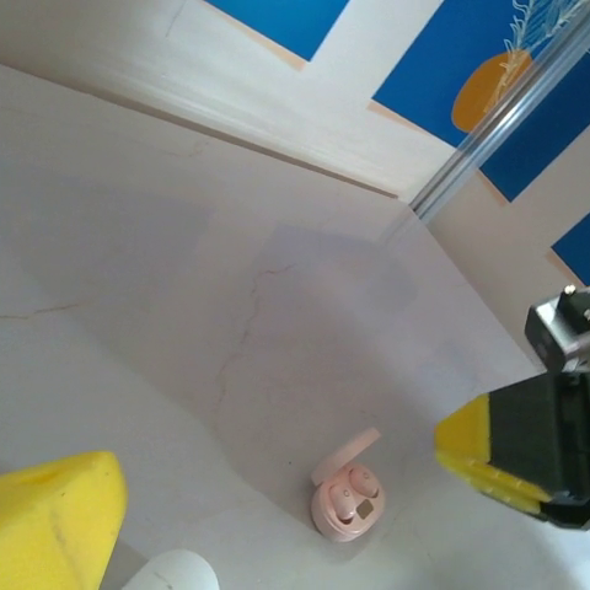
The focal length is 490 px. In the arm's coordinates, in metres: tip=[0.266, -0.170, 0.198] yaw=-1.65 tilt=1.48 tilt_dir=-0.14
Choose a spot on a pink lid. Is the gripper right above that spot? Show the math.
Pink lid: at (334, 461)
Going straight down, the gripper lands: below the image
Error right in the image: about 0.089 m
Error up in the image: about 0.142 m
Image right, in the arm's axes = (cos(yaw), sin(yaw)) = (cos(-1.65), sin(-1.65)) = (-0.079, -0.997)
Image up, in the arm's axes = (-sin(yaw), cos(yaw)) = (0.997, -0.079)
Move = error right * image right + error up * image up = 0.089 * (-0.079, -0.997) + 0.142 * (0.997, -0.079) = (0.135, -0.100) m
Goal = tip + move = (0.266, -0.170) + (0.135, -0.100) = (0.401, -0.270) m
Length of the move = sqrt(0.135^2 + (-0.100)^2) = 0.168 m
Lined up (within 0.02 m)? 0.168 >= 0.02, so no
